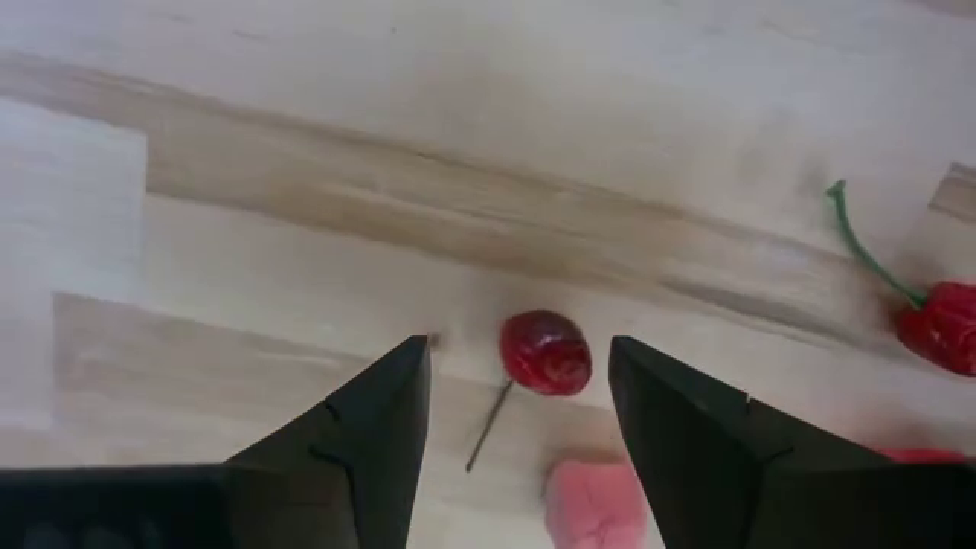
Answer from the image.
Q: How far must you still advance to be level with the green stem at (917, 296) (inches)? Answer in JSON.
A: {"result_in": 0.9}
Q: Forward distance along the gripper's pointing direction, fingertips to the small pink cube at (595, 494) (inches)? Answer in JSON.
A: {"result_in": 0.4}
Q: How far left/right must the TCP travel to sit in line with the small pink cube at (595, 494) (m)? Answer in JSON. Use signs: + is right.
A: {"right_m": 0.020}
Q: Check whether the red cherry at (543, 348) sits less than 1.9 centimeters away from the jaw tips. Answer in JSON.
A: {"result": true}
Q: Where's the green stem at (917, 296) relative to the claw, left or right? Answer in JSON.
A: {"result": "right"}
